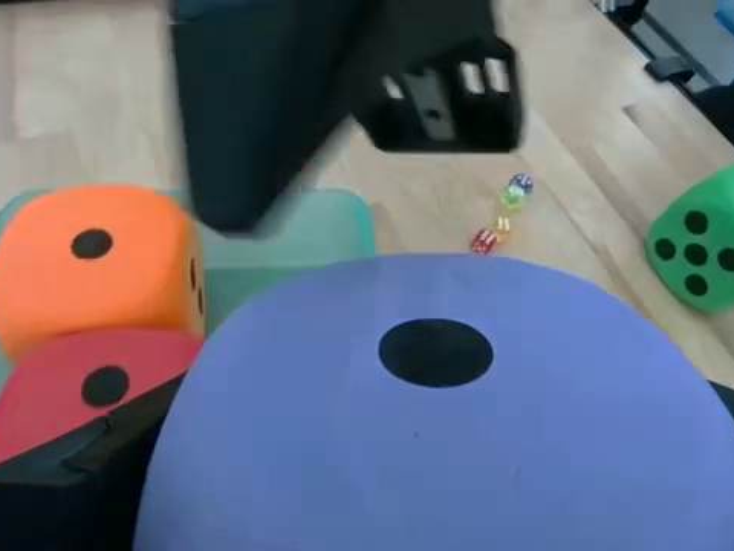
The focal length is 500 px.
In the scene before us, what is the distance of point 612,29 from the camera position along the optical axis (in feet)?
1.816

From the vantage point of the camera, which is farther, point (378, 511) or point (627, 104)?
point (627, 104)

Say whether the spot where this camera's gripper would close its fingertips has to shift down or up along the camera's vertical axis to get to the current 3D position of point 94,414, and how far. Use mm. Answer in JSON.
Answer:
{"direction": "down", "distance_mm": 29}

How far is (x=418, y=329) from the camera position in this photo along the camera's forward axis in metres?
0.077

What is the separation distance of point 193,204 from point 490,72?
0.347 feet

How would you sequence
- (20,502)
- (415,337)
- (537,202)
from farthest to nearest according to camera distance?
1. (537,202)
2. (415,337)
3. (20,502)

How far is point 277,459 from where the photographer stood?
6.0 centimetres

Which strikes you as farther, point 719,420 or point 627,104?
point 627,104

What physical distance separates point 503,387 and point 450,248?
0.296 m

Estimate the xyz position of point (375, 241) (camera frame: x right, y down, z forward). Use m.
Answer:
(0.006, -0.024, 0.353)

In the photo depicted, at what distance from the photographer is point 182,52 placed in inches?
4.01

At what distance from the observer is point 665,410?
0.063m

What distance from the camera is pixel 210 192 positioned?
9.5cm

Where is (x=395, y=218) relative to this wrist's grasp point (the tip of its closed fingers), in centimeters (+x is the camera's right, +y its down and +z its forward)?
(0.8, -6.2, 25.6)

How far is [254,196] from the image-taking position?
9.8 cm

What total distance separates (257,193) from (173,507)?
0.059 metres

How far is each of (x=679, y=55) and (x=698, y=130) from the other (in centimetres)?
12.5

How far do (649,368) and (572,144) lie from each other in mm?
418

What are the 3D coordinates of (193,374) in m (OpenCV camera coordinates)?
(-0.026, 0.015, 0.074)

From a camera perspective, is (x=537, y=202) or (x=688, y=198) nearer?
(x=688, y=198)

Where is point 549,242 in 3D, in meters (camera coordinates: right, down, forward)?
(0.140, -0.025, 0.376)

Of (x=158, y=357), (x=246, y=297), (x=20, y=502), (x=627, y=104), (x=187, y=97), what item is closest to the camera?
(x=20, y=502)

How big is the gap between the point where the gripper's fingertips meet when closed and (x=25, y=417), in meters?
0.151

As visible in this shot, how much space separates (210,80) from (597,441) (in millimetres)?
91

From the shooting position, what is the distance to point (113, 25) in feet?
1.364

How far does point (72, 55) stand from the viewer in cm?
38.9

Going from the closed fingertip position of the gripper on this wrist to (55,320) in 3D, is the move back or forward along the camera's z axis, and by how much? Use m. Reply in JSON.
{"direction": "forward", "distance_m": 0.094}
